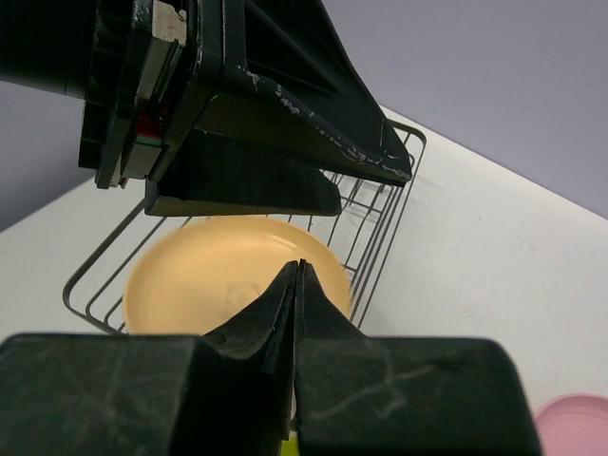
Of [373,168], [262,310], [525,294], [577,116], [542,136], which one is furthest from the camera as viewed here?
[542,136]

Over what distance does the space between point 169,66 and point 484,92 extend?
64.3cm

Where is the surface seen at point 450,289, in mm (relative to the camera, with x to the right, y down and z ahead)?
(185, 84, 495)

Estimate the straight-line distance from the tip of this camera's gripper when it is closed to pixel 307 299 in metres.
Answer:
0.048

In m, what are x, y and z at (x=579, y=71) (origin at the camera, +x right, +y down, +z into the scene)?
(0.372, -0.215, 0.513)

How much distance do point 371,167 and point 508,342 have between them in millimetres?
435

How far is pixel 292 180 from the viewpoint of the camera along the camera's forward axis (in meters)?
0.162

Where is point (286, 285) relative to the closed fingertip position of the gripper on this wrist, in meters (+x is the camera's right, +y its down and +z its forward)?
(-0.002, 0.000, -0.035)

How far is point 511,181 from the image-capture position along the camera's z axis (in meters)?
0.640

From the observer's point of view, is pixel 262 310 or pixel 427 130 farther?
pixel 427 130

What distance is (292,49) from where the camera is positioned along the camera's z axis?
0.104 meters

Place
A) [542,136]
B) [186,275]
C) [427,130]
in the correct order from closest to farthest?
[186,275] → [542,136] → [427,130]

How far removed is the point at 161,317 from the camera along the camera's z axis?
1.288 feet

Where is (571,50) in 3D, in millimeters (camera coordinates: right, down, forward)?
(355, -240, 504)

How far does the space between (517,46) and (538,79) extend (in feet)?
0.193

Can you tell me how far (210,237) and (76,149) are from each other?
0.887ft

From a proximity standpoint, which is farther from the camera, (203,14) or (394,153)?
(394,153)

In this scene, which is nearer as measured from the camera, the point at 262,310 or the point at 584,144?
the point at 262,310

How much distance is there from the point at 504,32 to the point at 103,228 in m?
0.632

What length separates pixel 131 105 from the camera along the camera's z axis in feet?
0.281

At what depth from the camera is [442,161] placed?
656mm

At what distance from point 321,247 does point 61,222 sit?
0.357 metres

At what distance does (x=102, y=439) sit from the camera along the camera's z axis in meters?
0.029

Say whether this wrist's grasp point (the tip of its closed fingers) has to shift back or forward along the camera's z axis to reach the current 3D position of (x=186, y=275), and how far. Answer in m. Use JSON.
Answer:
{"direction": "forward", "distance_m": 0.273}

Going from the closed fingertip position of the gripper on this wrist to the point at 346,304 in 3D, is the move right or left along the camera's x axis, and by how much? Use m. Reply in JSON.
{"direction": "right", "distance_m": 0.043}

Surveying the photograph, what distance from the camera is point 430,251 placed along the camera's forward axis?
0.530 metres

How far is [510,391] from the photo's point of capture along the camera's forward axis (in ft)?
0.102
